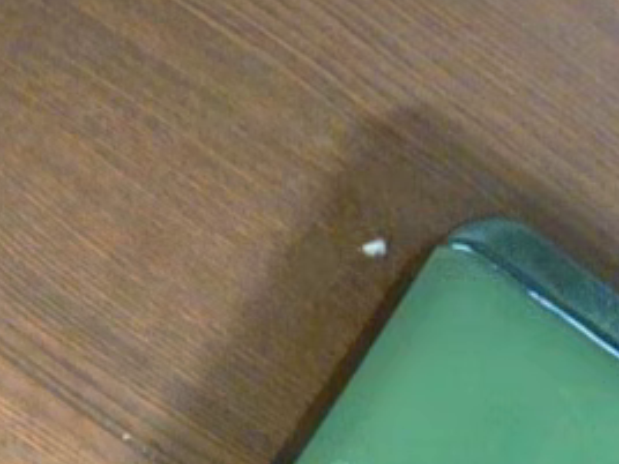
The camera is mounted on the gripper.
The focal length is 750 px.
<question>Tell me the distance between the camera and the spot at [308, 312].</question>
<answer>313 mm</answer>
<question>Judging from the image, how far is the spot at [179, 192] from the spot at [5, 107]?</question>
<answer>79 mm</answer>
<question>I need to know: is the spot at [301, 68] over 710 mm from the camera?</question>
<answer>no</answer>
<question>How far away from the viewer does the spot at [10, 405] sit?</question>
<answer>282 mm</answer>
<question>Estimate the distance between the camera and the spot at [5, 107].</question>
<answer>292 mm</answer>
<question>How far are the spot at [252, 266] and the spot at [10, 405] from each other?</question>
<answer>114 mm</answer>
